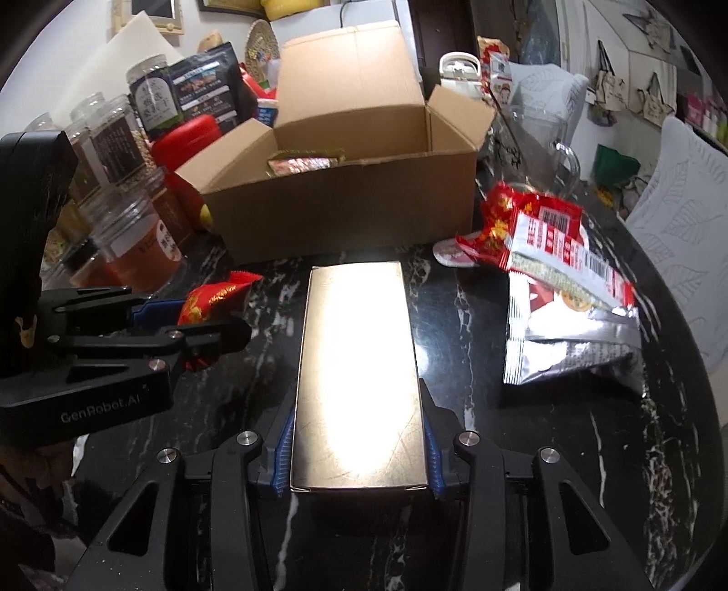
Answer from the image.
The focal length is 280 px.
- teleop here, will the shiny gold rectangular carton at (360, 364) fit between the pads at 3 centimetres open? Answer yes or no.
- No
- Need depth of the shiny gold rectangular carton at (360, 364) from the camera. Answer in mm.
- 108 millimetres
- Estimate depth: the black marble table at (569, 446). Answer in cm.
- 11.3 centimetres
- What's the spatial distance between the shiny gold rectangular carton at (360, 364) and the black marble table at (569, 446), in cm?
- 13.4 centimetres
